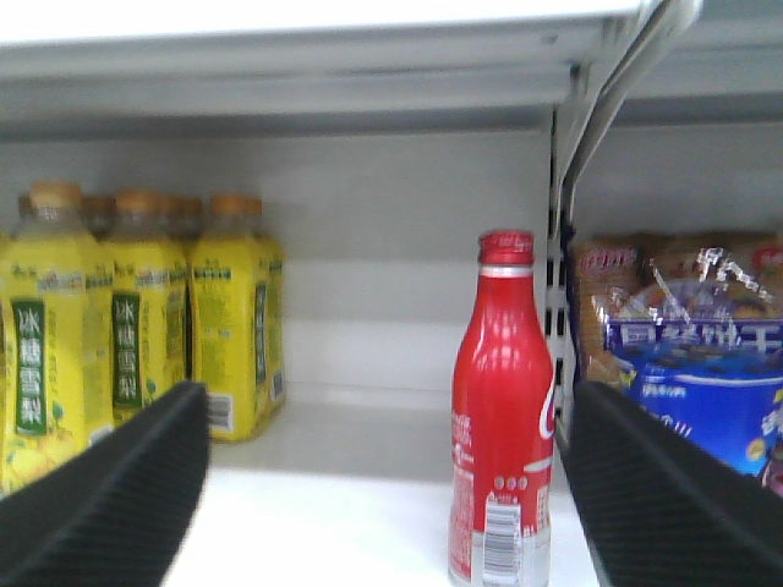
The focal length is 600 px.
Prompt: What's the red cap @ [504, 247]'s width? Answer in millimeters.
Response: 17

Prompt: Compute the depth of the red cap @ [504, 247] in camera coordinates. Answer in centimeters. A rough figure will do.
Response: 30

